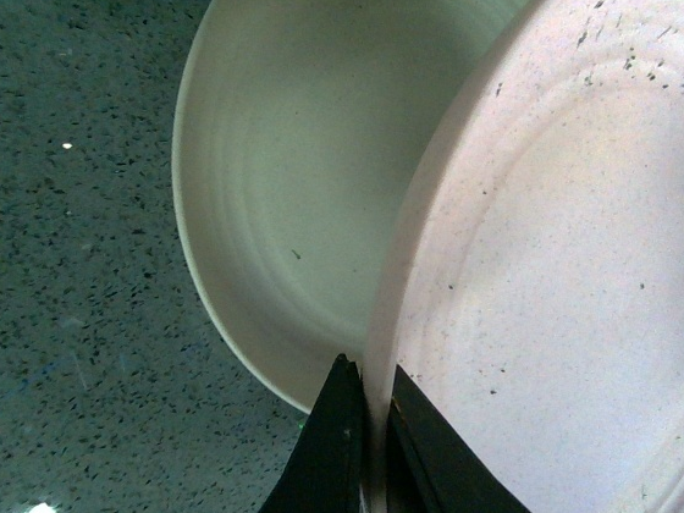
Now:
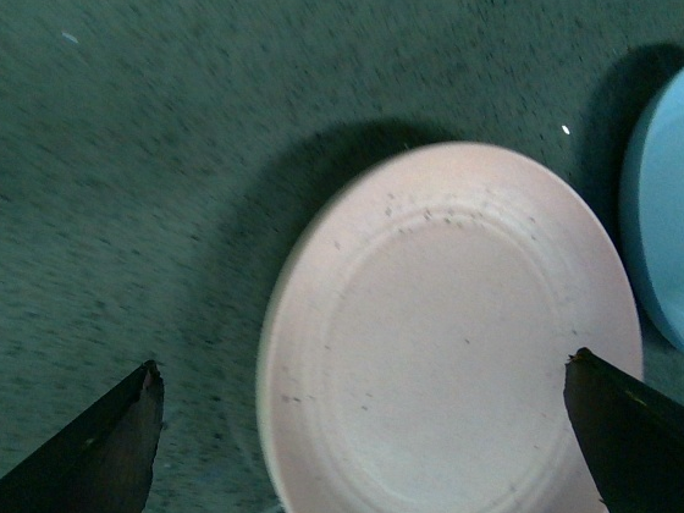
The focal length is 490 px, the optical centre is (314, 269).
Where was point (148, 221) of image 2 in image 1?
[7, 5]
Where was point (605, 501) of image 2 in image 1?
on the gripper
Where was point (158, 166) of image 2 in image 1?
out of view
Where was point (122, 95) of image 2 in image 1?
out of view
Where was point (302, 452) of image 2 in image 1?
[250, 287]
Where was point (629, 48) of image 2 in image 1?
out of view
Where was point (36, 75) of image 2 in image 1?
out of view
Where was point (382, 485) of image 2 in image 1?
[350, 320]
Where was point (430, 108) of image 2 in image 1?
out of view
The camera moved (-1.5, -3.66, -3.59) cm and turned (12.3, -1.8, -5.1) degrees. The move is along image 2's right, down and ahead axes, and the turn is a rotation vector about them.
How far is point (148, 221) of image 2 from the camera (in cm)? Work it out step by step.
Same point in image 1: (7, 5)
Lens distortion: small
Corrected for the turn = (7, 5) rotated by (-12.3, 1.8, 5.1) degrees = (71, 109)
Disparity in y = 109 − 221 = -112 px
Pixels from centre = 109 − 269 = -160 px
Depth = (focal length × move down − pixels from centre × move ahead) / disparity = (490 × (-3.66) − (-160) × (-3.59)) / (-112) = (-1793.4 − 574.4) / (-112) = -2367.8 / (-112) = 21.1 cm
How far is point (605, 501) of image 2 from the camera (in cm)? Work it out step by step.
Same point in image 1: it moves with the camera, so can't triangulate
Depth ≈ 8.9 cm
